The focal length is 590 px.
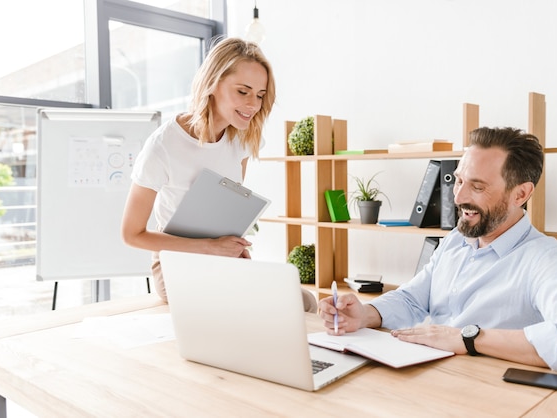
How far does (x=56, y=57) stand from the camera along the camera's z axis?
354 cm

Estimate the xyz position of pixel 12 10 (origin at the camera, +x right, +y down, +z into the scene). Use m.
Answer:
(-1.49, -1.11, 3.36)

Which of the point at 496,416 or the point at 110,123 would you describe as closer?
the point at 496,416

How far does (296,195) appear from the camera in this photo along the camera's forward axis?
3479mm

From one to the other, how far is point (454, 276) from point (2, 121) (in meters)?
2.73

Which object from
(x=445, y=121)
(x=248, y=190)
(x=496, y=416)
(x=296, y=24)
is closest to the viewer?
(x=496, y=416)

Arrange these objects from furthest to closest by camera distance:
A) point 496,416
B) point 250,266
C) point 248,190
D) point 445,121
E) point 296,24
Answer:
1. point 296,24
2. point 445,121
3. point 248,190
4. point 250,266
5. point 496,416

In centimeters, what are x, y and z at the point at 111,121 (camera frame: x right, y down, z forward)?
(-89, -47, 318)

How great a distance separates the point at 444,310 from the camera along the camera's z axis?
64.8 inches

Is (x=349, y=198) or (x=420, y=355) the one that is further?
(x=349, y=198)

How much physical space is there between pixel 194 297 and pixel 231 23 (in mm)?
3223

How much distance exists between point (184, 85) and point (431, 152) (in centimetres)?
215

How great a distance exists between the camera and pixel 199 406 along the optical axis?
3.39ft

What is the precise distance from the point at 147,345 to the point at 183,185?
0.68m

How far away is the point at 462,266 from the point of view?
1.61 meters

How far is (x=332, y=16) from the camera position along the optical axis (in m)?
3.44

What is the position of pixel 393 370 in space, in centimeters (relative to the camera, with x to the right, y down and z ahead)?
(23, 32, 119)

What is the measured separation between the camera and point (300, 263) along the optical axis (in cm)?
328

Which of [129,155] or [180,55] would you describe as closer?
[129,155]

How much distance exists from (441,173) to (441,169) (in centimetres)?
2

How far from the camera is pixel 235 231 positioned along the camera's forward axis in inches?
74.0

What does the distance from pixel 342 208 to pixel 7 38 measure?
2.10 metres

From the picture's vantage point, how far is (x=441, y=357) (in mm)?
1233
